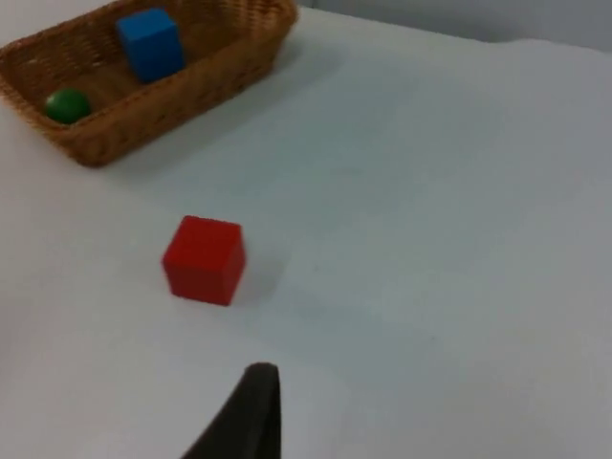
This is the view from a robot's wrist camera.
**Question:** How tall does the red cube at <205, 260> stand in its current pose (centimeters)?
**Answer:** Roughly 5.1 centimeters.

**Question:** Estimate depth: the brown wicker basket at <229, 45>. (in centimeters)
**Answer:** Roughly 59.1 centimeters.

